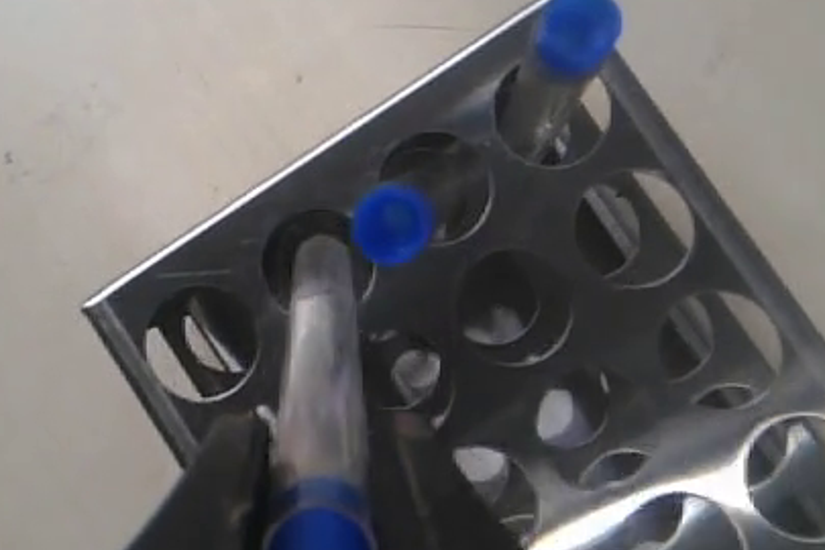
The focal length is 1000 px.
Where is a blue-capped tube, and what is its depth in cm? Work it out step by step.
Position in the image: (577, 29)
Edge pixels: (526, 55), (588, 86)
Size in the image = sqrt((588 - 526)^2 + (86 - 55)^2) = 69 px
Real size: about 1.1 cm
Depth = focal length * real size / size in the image = 1000 * 1.1 / 69 = 15.9 cm
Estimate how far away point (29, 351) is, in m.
0.263
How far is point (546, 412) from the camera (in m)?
0.182
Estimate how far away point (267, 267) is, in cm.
18.0
